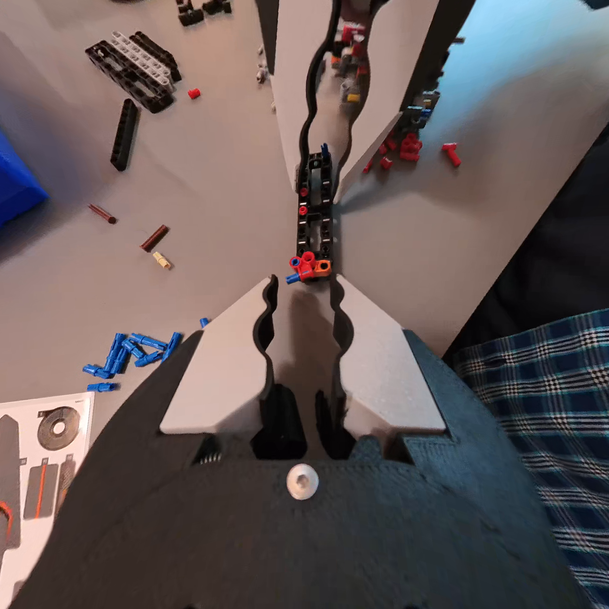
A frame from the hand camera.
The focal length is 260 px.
[request] What is the depth value of pixel (239,244)? Tell me briefly.
[reply] That's 18.9 centimeters.
[request] distance from camera to pixel (166,274)? Tell me briefly.
[reply] I'd say 18.2 centimeters.
[request] please estimate depth for pixel (121,15)
Tell me briefly.
[reply] Somewhere near 26.9 centimeters.
[request] Pixel (123,392) or pixel (332,109), farther from camera? Tell me briefly.
[reply] My answer is pixel (332,109).
[request] what depth is pixel (414,309) at
Tell me briefly.
[reply] 17.4 centimeters, roughly.
[request] Tell me the distance between pixel (414,309) and pixel (239,244). Tell me briefly.
[reply] My estimate is 13.3 centimeters.
